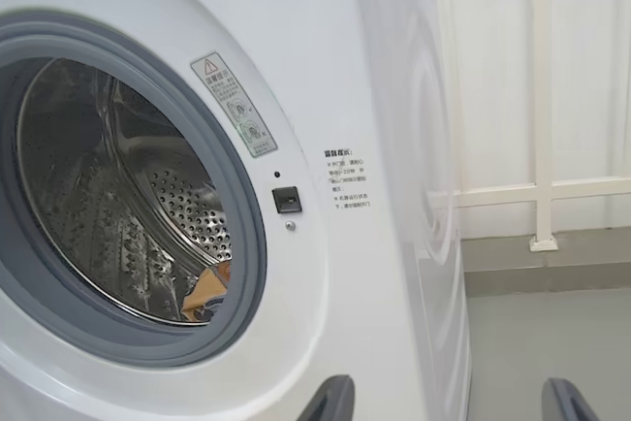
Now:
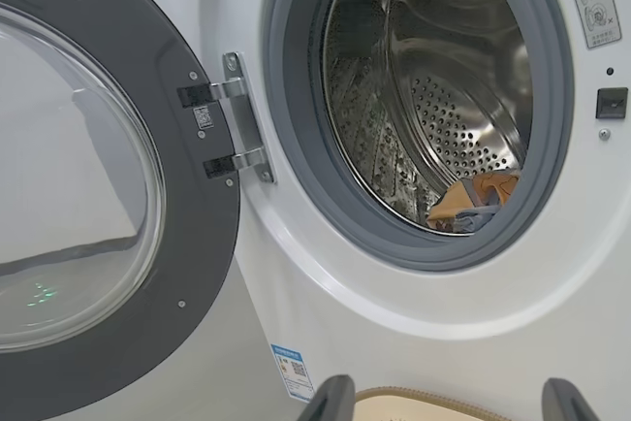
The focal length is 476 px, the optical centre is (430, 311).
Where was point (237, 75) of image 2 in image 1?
out of view
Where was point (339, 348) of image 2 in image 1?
out of view
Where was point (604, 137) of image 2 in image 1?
[291, 228]
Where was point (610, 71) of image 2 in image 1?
[277, 174]
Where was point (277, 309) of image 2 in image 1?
out of view
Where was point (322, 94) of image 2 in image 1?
[28, 206]
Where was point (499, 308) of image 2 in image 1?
[251, 390]
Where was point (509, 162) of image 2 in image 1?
hidden
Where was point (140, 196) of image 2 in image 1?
out of view
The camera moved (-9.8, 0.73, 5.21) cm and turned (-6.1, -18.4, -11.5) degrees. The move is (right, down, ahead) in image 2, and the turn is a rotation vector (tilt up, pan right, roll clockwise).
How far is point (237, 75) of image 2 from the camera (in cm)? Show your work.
Match in image 1: out of view, so can't triangulate
Depth ≈ 49.6 cm
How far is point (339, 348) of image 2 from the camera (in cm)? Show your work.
Match in image 1: out of view, so can't triangulate
Depth ≈ 63.8 cm
